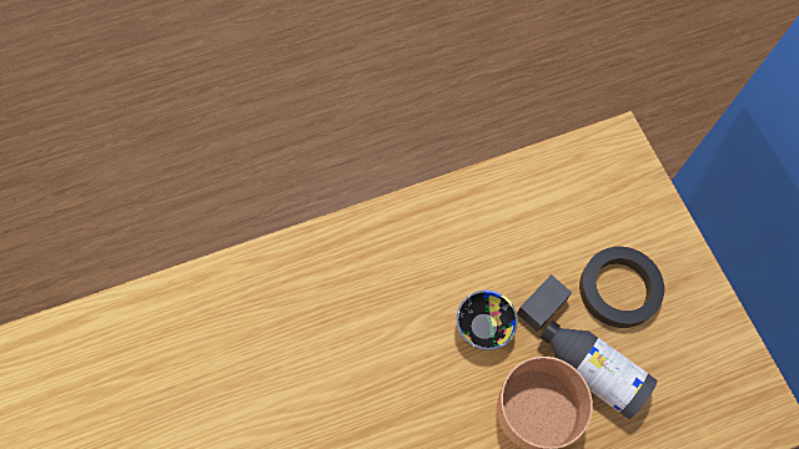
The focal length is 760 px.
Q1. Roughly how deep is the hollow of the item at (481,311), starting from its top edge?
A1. 35 millimetres

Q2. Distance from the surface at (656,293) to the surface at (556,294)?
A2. 140 millimetres

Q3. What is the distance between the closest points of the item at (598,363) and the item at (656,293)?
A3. 35 millimetres

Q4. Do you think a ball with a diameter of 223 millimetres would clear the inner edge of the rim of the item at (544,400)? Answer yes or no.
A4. no

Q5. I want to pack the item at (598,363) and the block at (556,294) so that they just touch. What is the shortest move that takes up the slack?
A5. 5 millimetres

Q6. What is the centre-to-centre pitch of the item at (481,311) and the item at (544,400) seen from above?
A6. 130 millimetres

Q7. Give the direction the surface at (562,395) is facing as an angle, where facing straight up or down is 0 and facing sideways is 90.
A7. 1 degree

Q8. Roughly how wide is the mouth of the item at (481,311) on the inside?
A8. 76 millimetres

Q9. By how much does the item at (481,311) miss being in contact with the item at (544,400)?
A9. 34 millimetres

